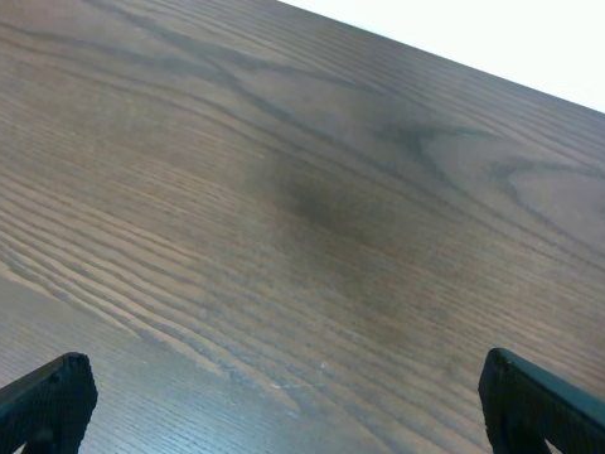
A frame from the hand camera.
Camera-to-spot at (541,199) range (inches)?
14.5
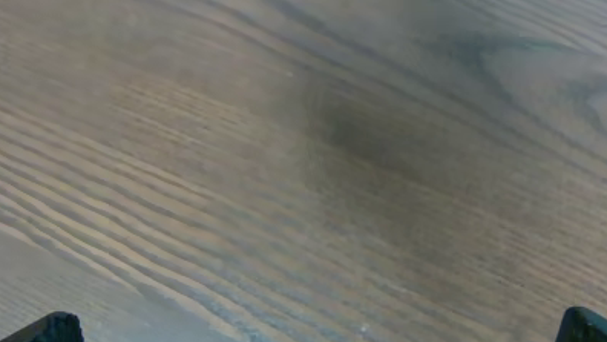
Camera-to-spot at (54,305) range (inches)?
12.5
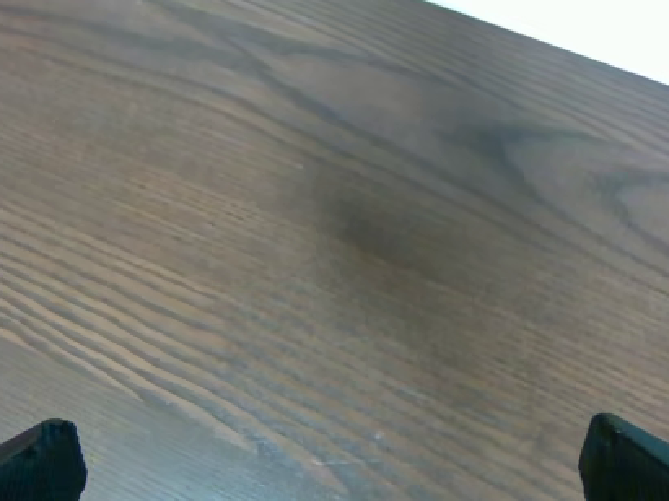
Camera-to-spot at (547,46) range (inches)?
15.7
